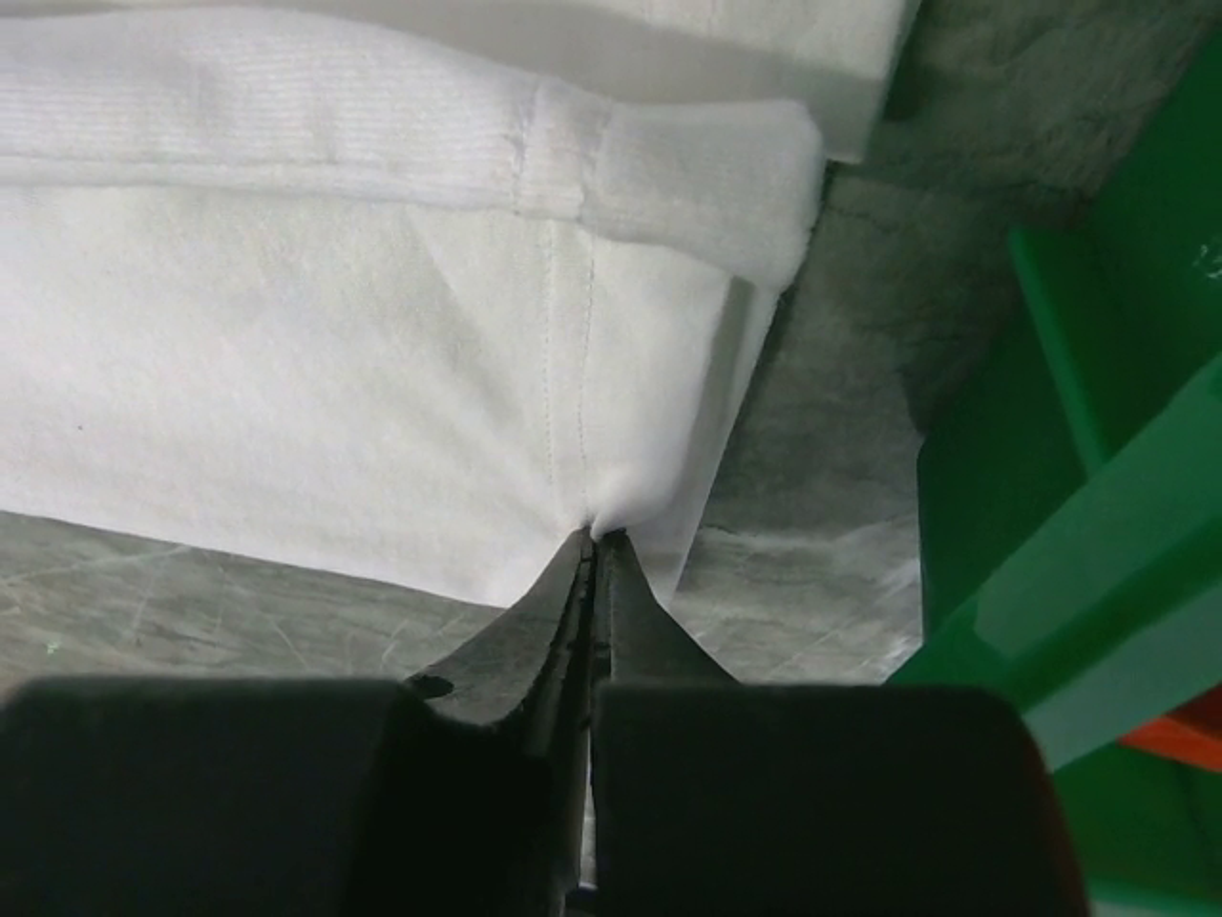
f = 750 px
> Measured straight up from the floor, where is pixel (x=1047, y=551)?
About 2.1 in
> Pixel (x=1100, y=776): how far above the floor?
About 1.9 in
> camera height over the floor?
About 3.6 in
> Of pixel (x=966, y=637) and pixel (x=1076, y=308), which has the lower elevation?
Pixel (x=1076, y=308)
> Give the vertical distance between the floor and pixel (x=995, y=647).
About 2.3 in
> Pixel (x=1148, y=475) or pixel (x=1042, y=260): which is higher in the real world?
Pixel (x=1148, y=475)
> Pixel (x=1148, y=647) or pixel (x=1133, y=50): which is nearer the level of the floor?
Pixel (x=1133, y=50)
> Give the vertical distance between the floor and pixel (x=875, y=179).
About 0.0 in
